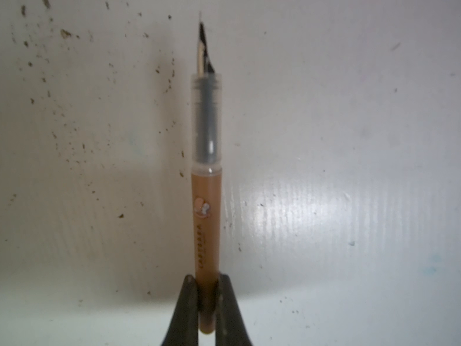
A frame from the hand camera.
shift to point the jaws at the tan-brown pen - left: 0 mm, up: 12 mm
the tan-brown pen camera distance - 86 mm
